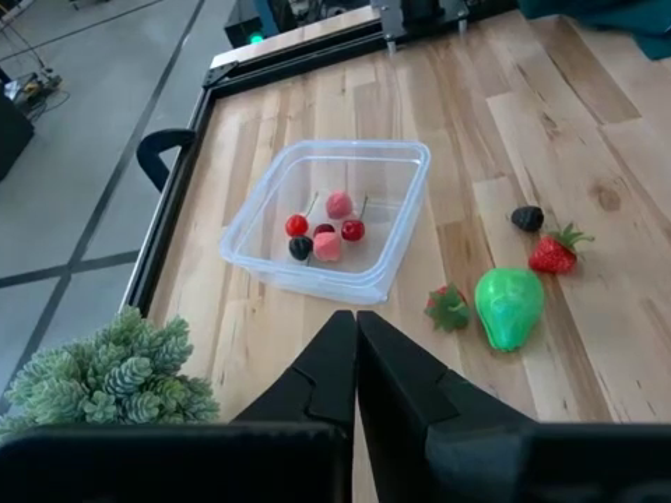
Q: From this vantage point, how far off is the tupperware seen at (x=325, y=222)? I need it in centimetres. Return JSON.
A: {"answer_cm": 50.5}
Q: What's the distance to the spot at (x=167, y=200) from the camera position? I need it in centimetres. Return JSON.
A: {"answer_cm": 59.8}
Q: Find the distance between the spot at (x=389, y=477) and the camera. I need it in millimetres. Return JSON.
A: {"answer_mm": 75}
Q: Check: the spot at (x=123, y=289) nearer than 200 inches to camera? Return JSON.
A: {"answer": true}
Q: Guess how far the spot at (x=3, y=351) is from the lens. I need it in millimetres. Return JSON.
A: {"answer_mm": 1848}
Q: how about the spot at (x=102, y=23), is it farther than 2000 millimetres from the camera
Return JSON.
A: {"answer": true}
